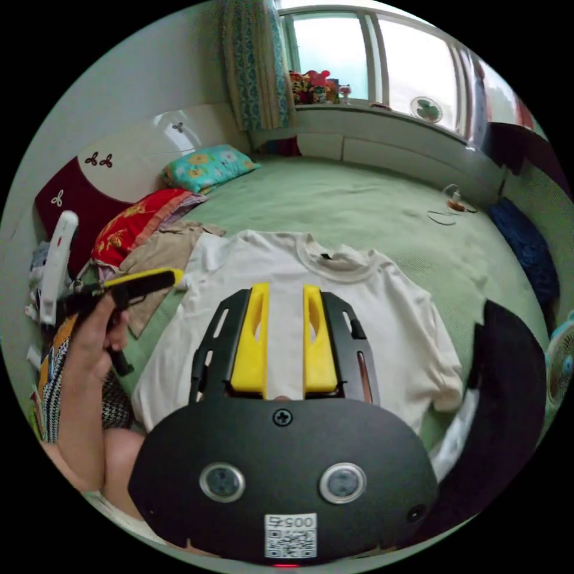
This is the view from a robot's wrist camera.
how far behind pixel column 142, row 335, depth-wise, is pixel column 222, row 230? Answer: 18 centimetres.
Please tell me the depth of pixel column 341, row 431 as seen from the camera. Answer: 4 centimetres.
Under 50 centimetres from the camera, pixel column 262, row 247? Answer: Yes.
For pixel column 287, row 344 and pixel column 307, row 141, whose distance to the camera is larger? Answer: Pixel column 307, row 141.
Between pixel column 287, row 344 and pixel column 142, row 335, what's the distance? Answer: 38 centimetres.
Report the depth value at pixel column 222, row 237. Answer: 47 centimetres.
